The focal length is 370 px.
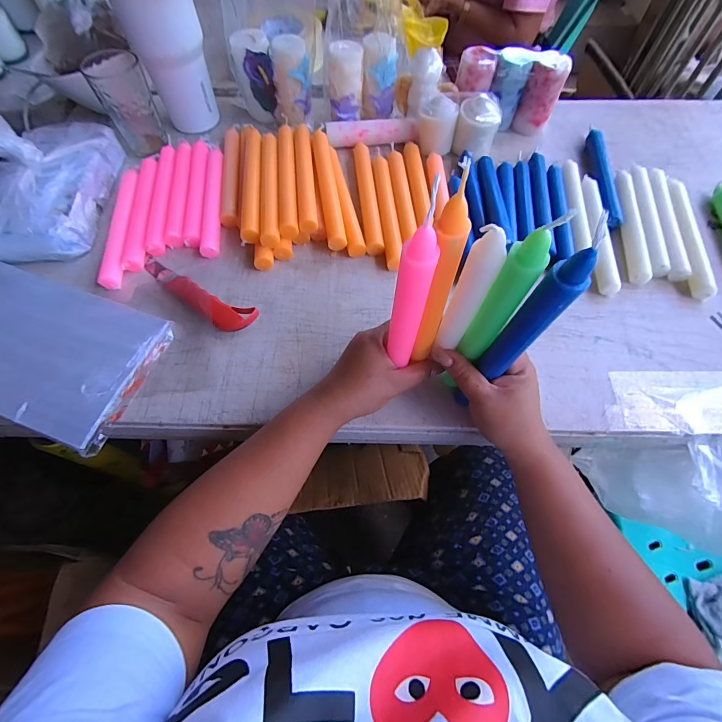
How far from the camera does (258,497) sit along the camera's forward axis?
0.301 m

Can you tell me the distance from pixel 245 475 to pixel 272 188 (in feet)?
1.197

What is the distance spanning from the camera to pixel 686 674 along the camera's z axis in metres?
0.242

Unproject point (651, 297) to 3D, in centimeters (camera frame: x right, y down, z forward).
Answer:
(35.0, -7.6, 44.4)

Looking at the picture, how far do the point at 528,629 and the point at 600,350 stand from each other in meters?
0.308

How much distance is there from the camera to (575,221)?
47.6cm

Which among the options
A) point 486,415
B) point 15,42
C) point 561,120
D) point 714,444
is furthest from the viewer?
point 15,42

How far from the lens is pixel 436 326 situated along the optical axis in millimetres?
317

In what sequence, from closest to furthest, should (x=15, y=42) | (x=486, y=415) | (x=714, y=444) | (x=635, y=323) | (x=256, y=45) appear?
(x=486, y=415)
(x=714, y=444)
(x=635, y=323)
(x=256, y=45)
(x=15, y=42)

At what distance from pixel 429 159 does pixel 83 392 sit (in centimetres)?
52.9

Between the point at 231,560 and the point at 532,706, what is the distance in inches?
8.43

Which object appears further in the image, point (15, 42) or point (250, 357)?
point (15, 42)

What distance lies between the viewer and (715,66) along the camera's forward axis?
1.291m

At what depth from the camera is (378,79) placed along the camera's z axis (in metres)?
0.540

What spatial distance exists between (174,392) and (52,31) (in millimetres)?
613

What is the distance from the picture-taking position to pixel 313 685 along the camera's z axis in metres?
0.187

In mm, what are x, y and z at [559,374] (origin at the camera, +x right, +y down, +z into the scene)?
(212, 14, 394)

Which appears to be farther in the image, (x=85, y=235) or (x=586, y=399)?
(x=85, y=235)

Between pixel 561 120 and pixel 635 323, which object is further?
pixel 561 120

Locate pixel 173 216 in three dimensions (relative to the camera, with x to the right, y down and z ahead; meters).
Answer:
(-0.245, -0.189, 0.482)

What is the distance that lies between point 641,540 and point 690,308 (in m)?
0.420

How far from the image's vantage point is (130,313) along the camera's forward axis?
1.399 ft

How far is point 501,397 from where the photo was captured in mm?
304
